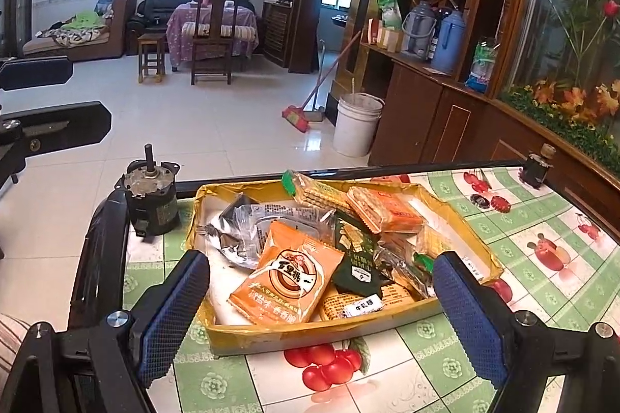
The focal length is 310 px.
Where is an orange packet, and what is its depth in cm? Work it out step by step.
Position in the image: (284, 291)
Opposite edges: (257, 266), (320, 299)
Size in pixels = sqrt((320 - 257)**2 + (299 - 266)**2) = 71 px
Actual size ~ 5.7 cm
Depth = focal length * actual size / size in pixels = 310 * 5.7 / 71 = 24.9 cm
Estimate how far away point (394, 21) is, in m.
1.849
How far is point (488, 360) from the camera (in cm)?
6.3
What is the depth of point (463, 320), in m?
0.082
